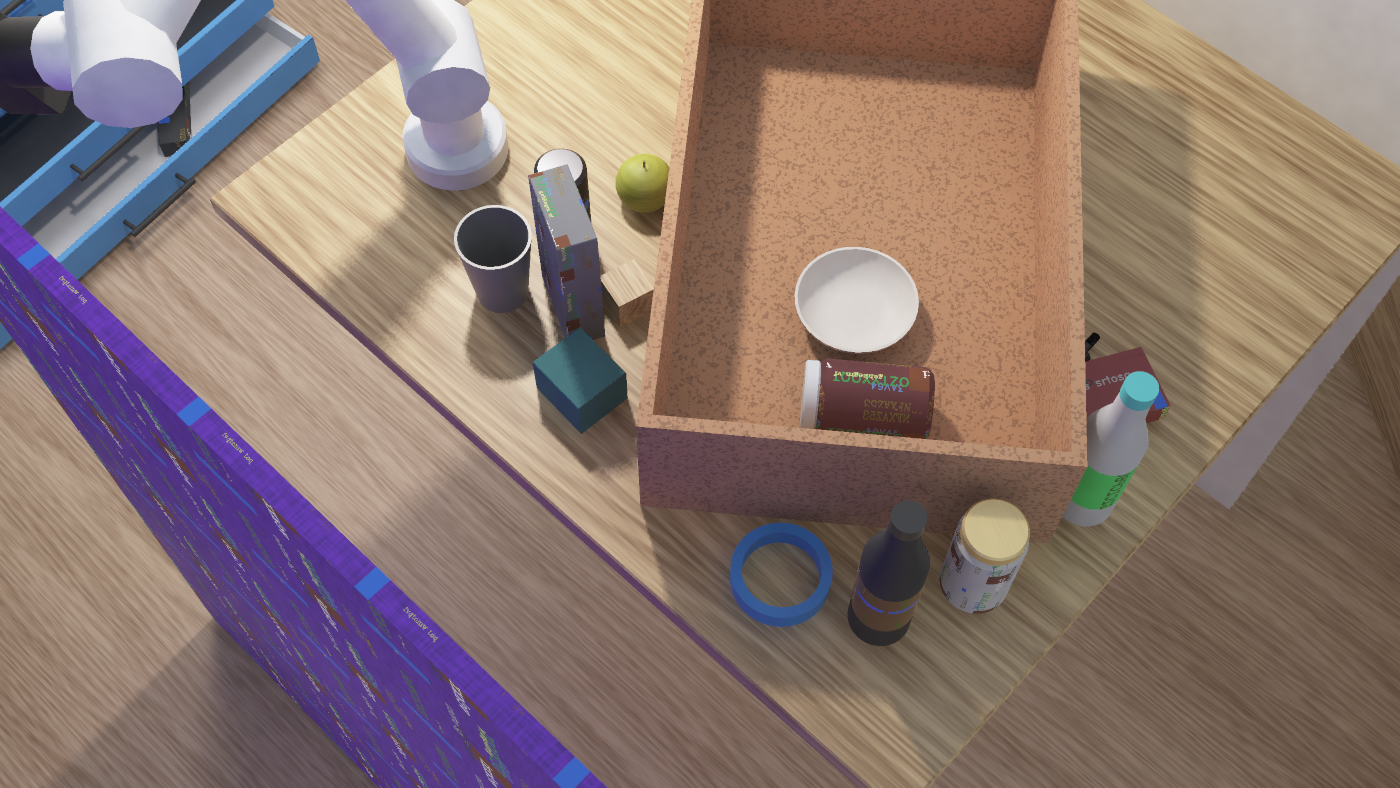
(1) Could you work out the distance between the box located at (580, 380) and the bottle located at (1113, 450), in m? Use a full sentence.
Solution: As the crow flies, the box located at (580, 380) to the bottle located at (1113, 450) is 0.51 m.
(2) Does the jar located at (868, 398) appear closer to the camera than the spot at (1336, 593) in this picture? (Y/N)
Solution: Y.
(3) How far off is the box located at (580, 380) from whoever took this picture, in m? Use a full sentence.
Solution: Seen from the camera, the box located at (580, 380) lies at a depth of 1.60 m.
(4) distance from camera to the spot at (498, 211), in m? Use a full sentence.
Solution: Relative to the camera, the spot at (498, 211) sits at a depth of 1.64 m.
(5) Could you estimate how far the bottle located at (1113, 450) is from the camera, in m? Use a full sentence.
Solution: The bottle located at (1113, 450) sits 1.45 m from the camera.
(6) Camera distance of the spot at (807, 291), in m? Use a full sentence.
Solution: Along the camera's viewing axis, the spot at (807, 291) is 1.69 m out.
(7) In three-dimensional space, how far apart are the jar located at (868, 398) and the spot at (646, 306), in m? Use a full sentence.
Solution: From the jar located at (868, 398) to the spot at (646, 306) it is 0.26 m.
